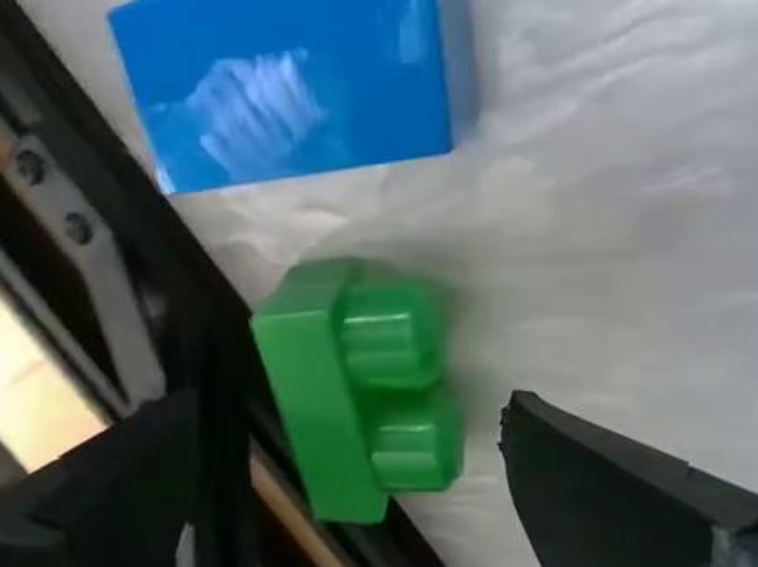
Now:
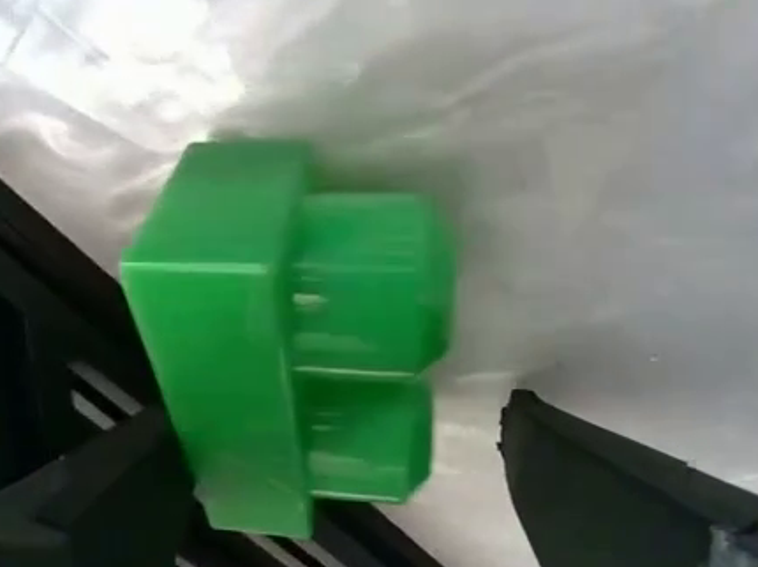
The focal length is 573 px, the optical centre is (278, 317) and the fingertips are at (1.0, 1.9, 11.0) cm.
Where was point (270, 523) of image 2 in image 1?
[354, 512]
